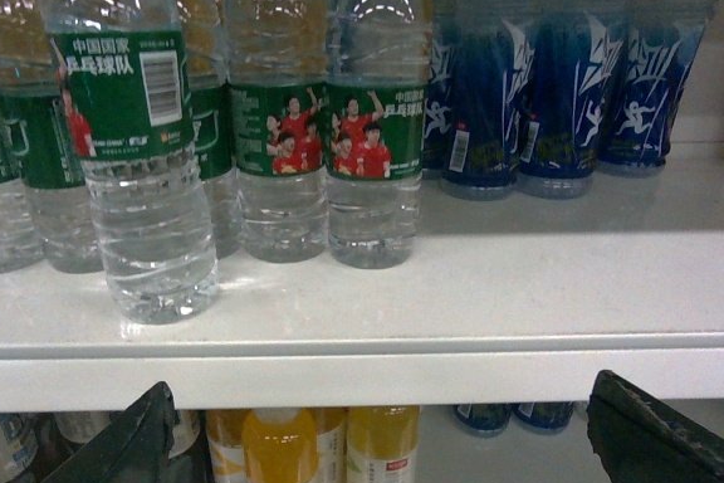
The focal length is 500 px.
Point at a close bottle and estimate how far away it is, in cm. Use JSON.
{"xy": [113, 29], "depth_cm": 20.9}
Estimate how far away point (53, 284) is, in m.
0.323
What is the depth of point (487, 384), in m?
0.269
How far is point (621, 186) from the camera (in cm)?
48.3
